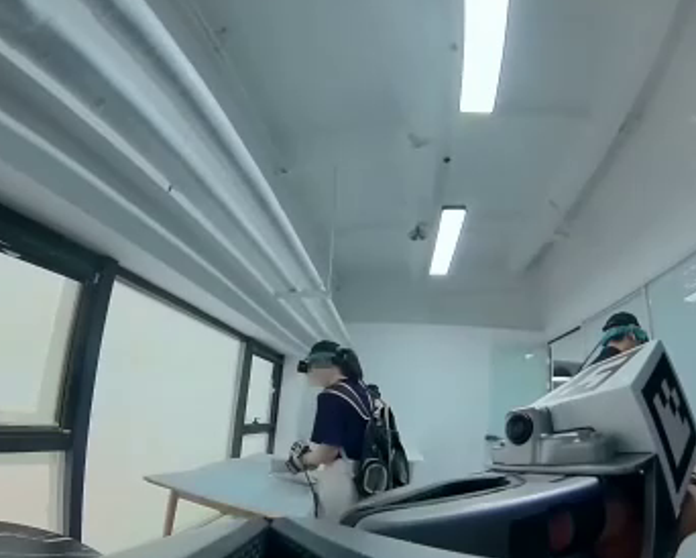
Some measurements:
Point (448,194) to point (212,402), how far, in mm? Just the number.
3023
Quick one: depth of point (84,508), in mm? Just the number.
836
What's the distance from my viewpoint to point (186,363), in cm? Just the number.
186.7
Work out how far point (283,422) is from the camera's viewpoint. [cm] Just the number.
329.8
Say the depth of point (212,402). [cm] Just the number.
213.7
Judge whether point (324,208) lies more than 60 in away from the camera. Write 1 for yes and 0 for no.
1
